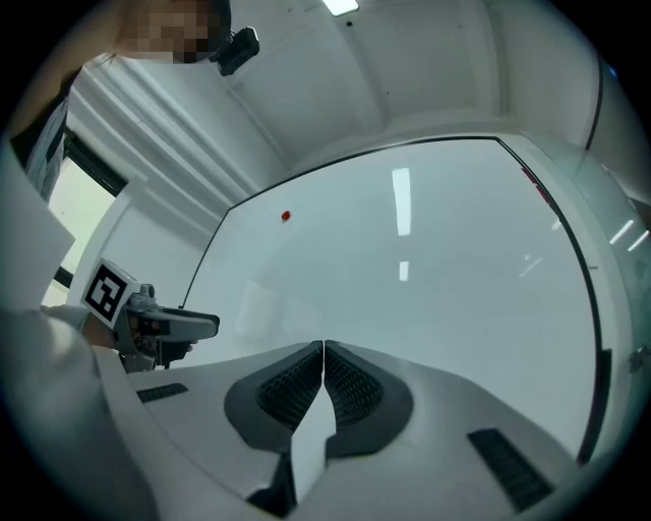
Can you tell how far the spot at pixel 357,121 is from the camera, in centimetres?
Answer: 149.9
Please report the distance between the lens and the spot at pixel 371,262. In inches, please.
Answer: 9.7
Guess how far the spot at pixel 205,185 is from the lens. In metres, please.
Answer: 1.014
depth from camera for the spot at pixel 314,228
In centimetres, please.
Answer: 35.1
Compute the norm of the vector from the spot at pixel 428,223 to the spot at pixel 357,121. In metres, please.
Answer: 2.128
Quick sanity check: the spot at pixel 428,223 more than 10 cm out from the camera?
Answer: yes
